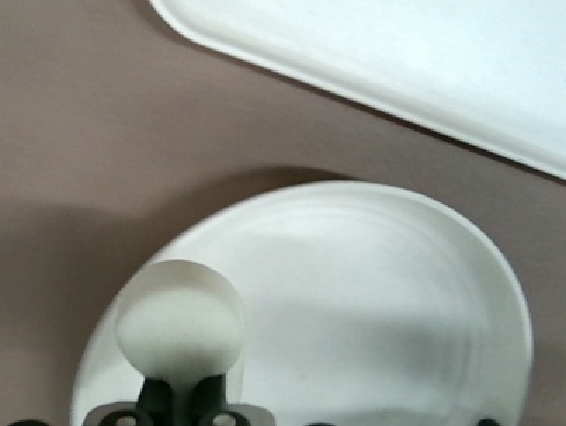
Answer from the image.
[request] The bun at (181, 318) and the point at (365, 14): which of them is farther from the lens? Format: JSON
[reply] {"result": "point at (365, 14)"}
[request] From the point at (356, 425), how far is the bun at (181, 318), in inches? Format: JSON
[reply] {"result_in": 6.3}
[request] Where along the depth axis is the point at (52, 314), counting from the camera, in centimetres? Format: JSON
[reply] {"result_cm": 21.4}
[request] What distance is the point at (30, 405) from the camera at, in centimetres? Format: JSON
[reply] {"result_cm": 22.4}
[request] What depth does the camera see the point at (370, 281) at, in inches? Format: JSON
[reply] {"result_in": 9.4}
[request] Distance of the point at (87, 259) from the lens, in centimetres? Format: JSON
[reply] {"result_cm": 21.1}
